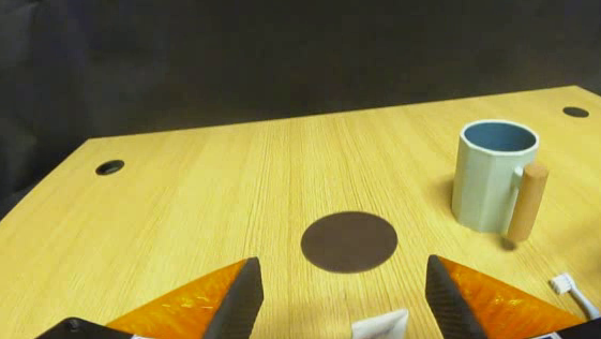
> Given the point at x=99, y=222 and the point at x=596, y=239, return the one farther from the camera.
the point at x=99, y=222
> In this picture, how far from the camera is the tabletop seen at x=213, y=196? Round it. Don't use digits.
thirty-eight centimetres
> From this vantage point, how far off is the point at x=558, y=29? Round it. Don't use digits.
forty-six centimetres
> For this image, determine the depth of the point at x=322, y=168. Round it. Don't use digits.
forty-one centimetres
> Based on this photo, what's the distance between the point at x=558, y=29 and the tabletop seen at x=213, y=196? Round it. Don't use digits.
sixty-seven centimetres
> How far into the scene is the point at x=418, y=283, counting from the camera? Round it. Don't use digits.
twenty-four centimetres
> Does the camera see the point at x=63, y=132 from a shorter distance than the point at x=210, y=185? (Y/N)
N
